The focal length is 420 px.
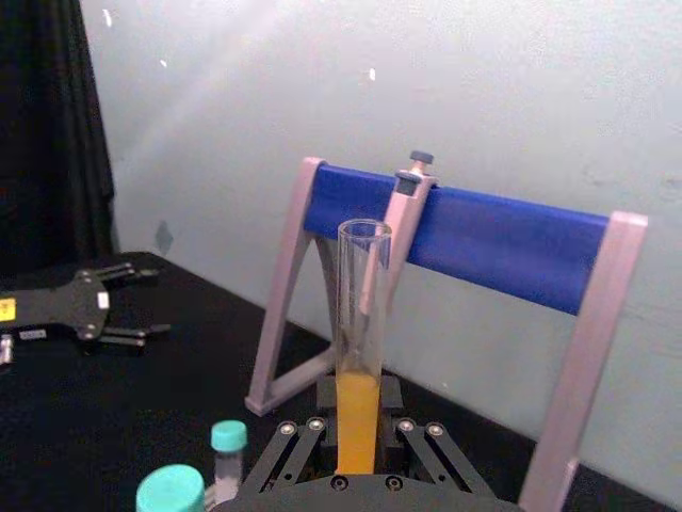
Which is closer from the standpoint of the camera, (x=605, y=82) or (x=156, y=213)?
(x=605, y=82)

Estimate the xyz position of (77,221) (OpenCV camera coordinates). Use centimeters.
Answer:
(-58.0, -7.8, 92.5)

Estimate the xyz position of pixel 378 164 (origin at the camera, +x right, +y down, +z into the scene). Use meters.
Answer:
(0.048, -0.109, 0.500)

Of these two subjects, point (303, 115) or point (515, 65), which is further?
point (303, 115)

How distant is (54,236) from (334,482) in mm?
1057

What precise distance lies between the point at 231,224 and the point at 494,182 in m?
0.444

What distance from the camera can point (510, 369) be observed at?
1.474ft

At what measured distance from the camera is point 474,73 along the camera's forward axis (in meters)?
0.407

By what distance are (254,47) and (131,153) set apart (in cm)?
42.3

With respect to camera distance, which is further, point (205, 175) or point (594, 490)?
point (205, 175)

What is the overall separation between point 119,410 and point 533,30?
551 mm

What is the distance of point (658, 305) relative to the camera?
0.356 m

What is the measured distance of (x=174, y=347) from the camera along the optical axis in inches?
22.27

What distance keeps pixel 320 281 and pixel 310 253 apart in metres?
0.042

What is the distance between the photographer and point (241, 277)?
0.722 metres

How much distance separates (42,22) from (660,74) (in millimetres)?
1041

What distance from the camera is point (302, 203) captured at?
417mm

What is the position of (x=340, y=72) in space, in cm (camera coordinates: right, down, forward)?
(0.2, -22.2, 50.3)

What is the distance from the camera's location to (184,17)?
661 millimetres

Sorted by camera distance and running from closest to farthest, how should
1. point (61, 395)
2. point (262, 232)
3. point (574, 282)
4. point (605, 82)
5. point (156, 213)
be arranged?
point (574, 282) → point (605, 82) → point (61, 395) → point (262, 232) → point (156, 213)

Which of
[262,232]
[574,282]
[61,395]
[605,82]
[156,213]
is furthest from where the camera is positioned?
[156,213]

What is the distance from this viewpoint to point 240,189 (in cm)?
67.2

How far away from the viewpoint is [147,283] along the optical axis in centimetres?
43.3
